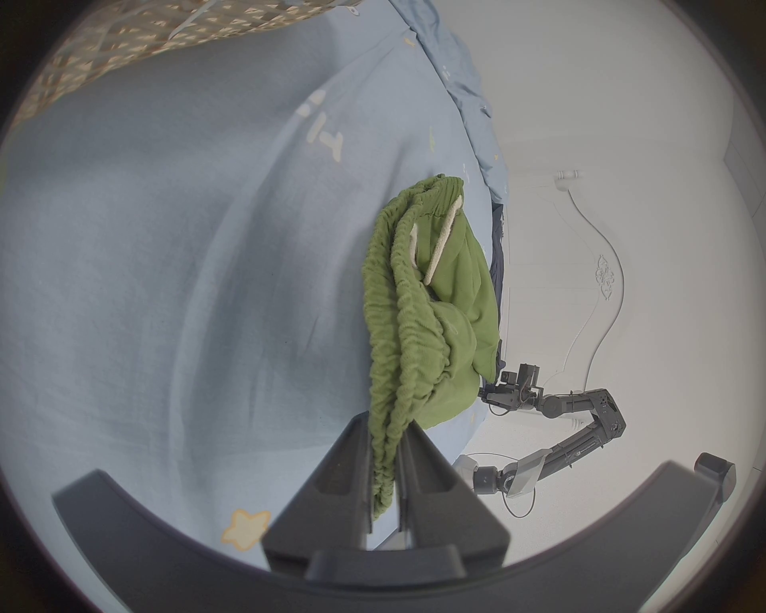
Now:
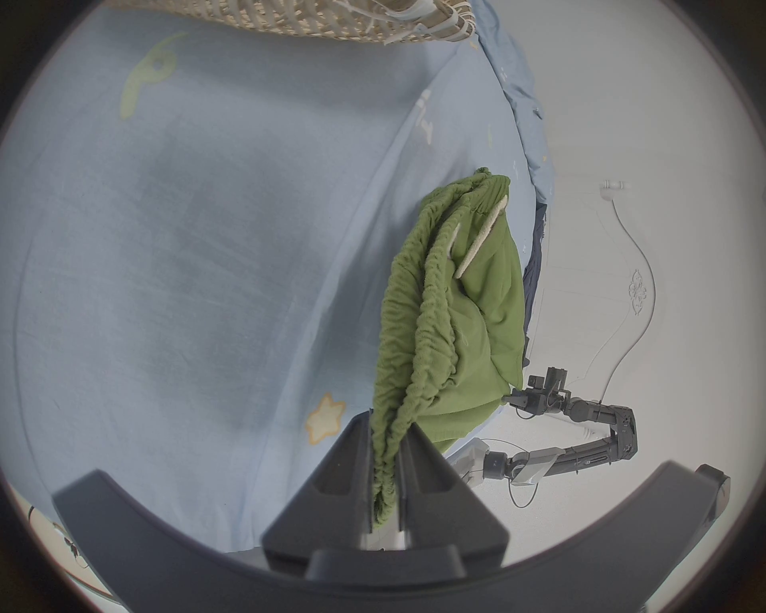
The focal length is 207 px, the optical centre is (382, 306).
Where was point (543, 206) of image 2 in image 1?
[500, 206]
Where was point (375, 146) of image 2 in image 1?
[230, 183]
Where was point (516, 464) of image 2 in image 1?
[507, 476]
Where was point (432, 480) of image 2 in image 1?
on the gripper
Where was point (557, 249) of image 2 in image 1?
[518, 247]
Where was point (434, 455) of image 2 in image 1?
on the gripper
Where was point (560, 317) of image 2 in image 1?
[529, 314]
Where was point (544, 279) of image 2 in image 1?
[508, 278]
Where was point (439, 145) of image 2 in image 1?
[352, 157]
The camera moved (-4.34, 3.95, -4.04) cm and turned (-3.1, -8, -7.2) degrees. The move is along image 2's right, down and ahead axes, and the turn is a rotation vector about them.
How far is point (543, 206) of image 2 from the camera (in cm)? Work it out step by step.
In image 1: (500, 206)
Lens distortion: too large to triangulate
Depth: about 64.5 cm
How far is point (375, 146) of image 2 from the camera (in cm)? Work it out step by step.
In image 1: (230, 183)
Lens distortion: too large to triangulate
Depth: about 11.3 cm
